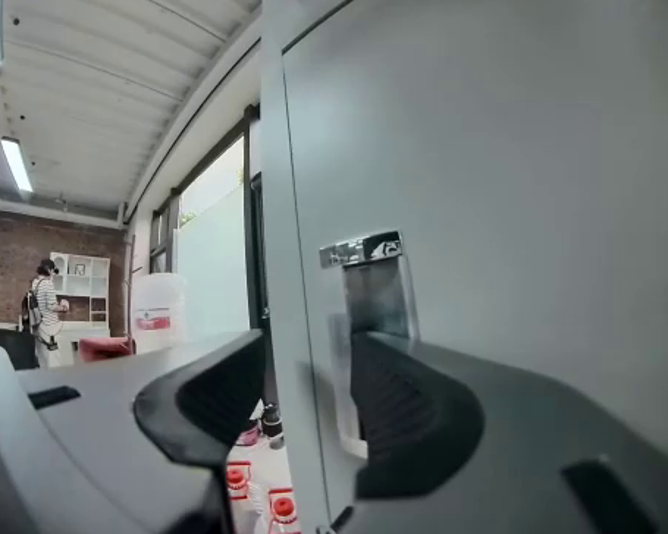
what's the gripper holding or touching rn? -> Possibly touching the cabinet door's recessed handle
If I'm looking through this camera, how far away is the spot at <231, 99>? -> 123.9 centimeters.
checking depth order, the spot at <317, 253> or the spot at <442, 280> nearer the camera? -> The spot at <442, 280>.
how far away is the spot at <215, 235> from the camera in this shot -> 167.2 centimeters.
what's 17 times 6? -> 17 times 6 is 102.
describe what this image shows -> A gripper's two dark fingertips are at the recessed handle of a grey cabinet door, with a window, white shelves, a brick wall and a person wearing a headset in the room behind.
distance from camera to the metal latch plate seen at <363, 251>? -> 9.6 centimeters.
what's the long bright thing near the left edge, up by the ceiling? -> A ceiling light
